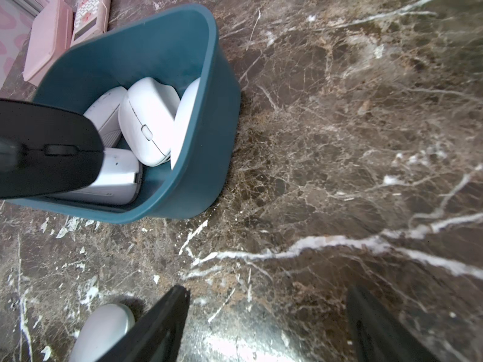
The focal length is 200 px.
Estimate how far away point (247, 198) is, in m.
0.171
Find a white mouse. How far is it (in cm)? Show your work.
Location: (148, 107)
Opposite edges: (139, 160), (154, 79)
Size in the image = sqrt((154 - 139)**2 + (160 - 79)**2) = 82 px
Physical size ~ 8.5 cm
Depth = focal length * physical size / size in the image = 200 * 8.5 / 82 = 20.7 cm
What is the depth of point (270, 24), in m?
0.217
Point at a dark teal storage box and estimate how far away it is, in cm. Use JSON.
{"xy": [166, 48], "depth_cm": 19.8}
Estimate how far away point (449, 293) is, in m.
0.111
